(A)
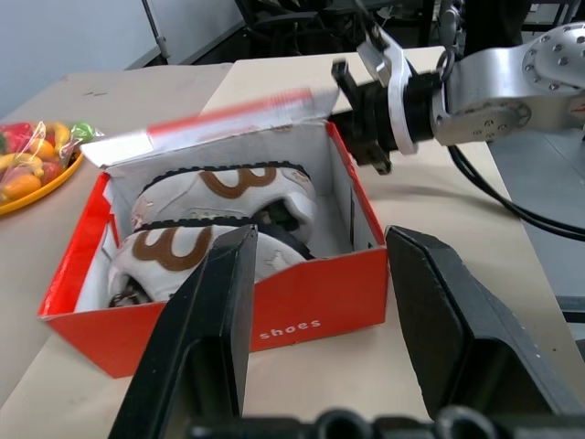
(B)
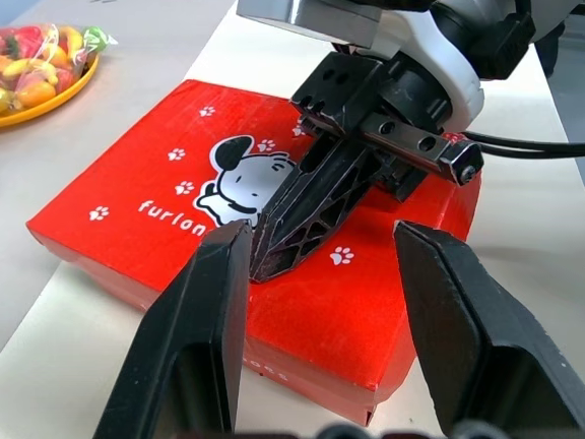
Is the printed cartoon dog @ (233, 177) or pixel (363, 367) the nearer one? pixel (363, 367)
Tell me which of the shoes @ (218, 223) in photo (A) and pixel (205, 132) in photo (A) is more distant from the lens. pixel (205, 132) in photo (A)
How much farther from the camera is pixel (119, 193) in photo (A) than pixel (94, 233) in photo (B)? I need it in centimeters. 9.6 centimetres
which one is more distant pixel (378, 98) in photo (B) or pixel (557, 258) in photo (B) pixel (557, 258) in photo (B)
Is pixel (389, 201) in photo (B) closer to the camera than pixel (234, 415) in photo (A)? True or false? false
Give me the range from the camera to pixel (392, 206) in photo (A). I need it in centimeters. approx. 33.1 centimetres
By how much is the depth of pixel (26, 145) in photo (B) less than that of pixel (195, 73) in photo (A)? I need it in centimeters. 28.0 centimetres
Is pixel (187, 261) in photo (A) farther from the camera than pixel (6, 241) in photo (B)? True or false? false
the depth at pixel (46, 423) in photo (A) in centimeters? approx. 22.9 centimetres
